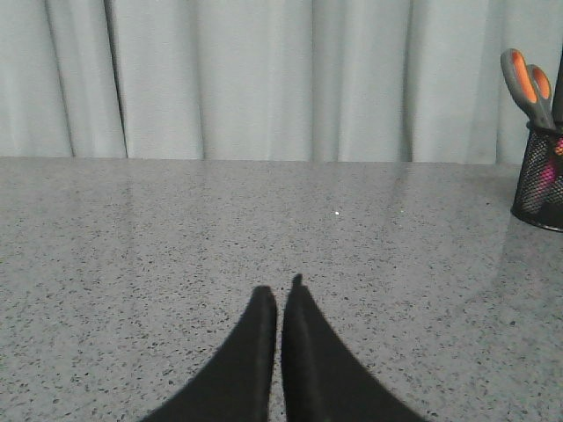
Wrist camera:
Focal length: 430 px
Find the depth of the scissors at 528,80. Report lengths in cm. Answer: roughly 44.0 centimeters
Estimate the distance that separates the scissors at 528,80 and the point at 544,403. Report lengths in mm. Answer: roughly 332 millimeters
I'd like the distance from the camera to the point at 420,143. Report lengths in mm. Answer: roughly 653 millimeters
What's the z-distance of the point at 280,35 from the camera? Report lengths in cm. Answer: roughly 55.5 centimeters
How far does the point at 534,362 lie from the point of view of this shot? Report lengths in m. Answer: roughly 0.248 meters
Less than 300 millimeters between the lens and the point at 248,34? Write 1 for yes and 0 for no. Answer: 0
